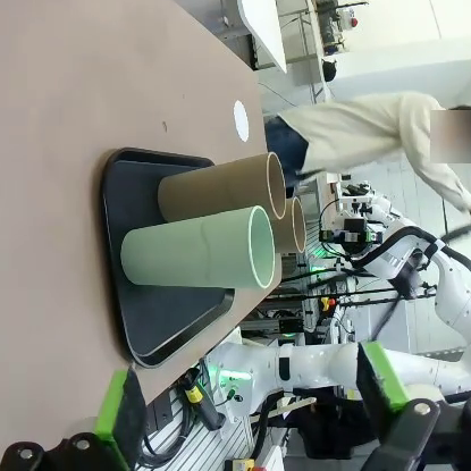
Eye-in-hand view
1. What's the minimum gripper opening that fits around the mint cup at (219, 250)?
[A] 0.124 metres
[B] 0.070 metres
[B] 0.070 metres
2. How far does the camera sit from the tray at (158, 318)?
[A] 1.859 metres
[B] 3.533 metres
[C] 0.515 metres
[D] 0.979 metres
[C] 0.515 metres
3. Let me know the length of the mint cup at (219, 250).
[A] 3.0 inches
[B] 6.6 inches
[B] 6.6 inches
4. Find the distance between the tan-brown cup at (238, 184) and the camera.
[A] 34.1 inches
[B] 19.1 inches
[B] 19.1 inches
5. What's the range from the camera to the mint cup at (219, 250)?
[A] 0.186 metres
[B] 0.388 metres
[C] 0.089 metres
[B] 0.388 metres
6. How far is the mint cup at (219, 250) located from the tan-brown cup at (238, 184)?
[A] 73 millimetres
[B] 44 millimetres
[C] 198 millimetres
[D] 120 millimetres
[D] 120 millimetres
